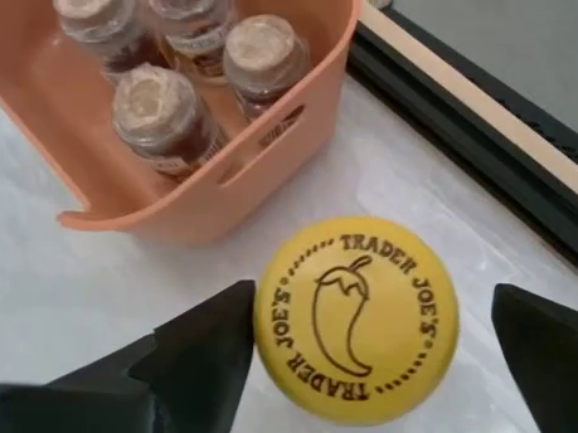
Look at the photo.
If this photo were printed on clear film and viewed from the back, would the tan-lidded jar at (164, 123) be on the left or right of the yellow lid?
Right
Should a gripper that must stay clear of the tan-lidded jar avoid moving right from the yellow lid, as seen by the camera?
No
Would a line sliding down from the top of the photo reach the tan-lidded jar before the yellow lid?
Yes
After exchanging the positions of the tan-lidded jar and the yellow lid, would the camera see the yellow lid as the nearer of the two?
No
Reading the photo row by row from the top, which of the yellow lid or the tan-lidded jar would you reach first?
The tan-lidded jar
